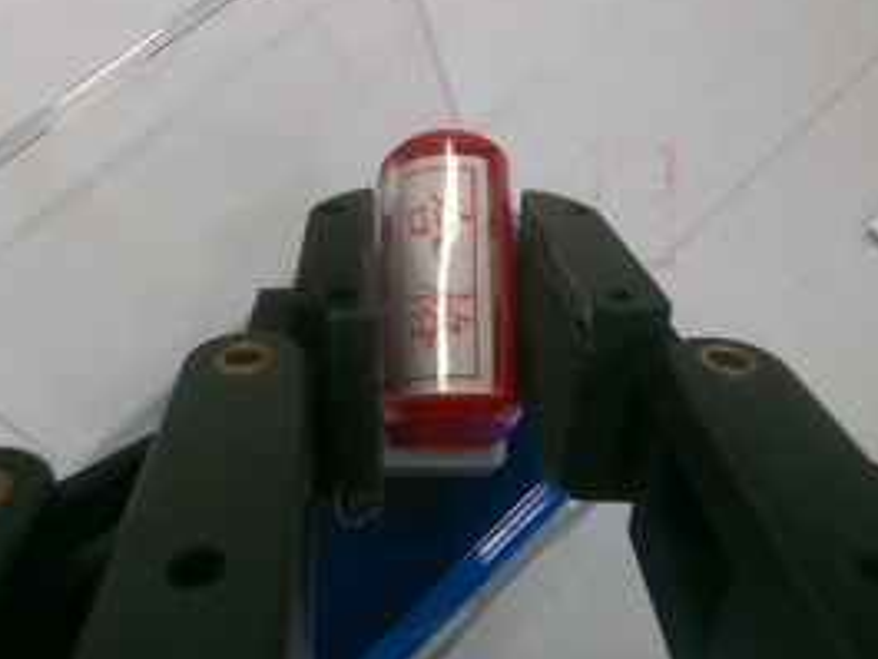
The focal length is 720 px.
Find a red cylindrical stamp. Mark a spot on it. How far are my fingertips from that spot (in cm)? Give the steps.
Where the fingertips would meet: pixel (429, 290), depth ≈ 10.8 cm
Red cylindrical stamp: pixel (448, 346), depth ≈ 10.3 cm
Forward = object depth − fingertip depth = 10.3 − 10.8 = -0.5 cm
Right of the fingertips ≈ 0.3 cm
Down from the fingertips ≈ 0.8 cm
Straight-line distance = √(forward² + right² + down²) = √((-0.5)² + 0.3² + 0.8²) = 1.0 cm
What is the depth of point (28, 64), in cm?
25.6
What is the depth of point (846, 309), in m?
0.205
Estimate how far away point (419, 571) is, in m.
0.175
